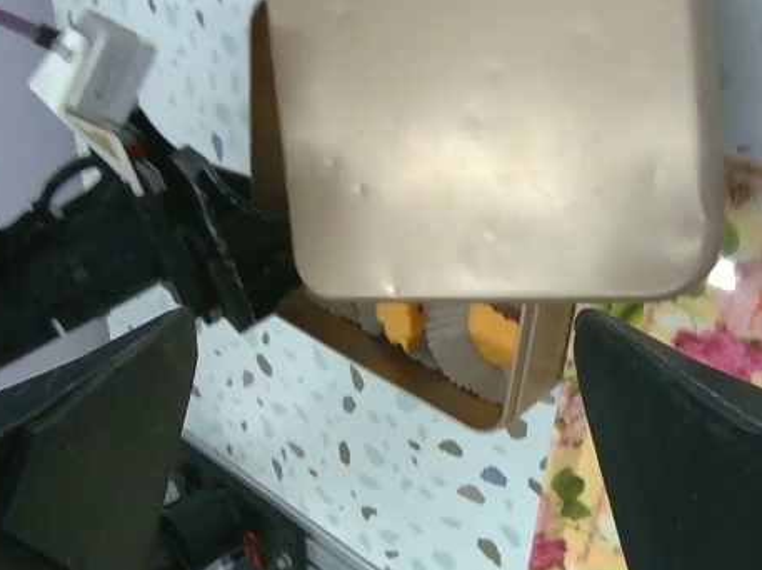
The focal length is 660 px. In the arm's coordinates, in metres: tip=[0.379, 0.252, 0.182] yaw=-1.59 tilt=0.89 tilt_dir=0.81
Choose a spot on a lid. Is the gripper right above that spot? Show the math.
Lid: at (494, 69)
Where the gripper would land: (588, 230)
Offset right in the picture ≈ -0.042 m
Offset up in the picture ≈ 0.051 m
Picture right, in the arm's axes = (cos(yaw), sin(yaw)) = (cos(-1.59), sin(-1.59)) = (-0.019, -1.000)
Picture up, in the arm's axes = (-sin(yaw), cos(yaw)) = (1.000, -0.019)
Move = offset right × picture right + offset up × picture up = -0.042 × (-0.019, -1.000) + 0.051 × (1.000, -0.019) = (0.052, 0.041) m
Goal = tip + move = (0.379, 0.252) + (0.052, 0.041) = (0.431, 0.293) m
Distance to move = √(0.052² + 0.041²) = 0.066 m
Lined up (within 0.02 m)? 0.066 ≥ 0.02, so no
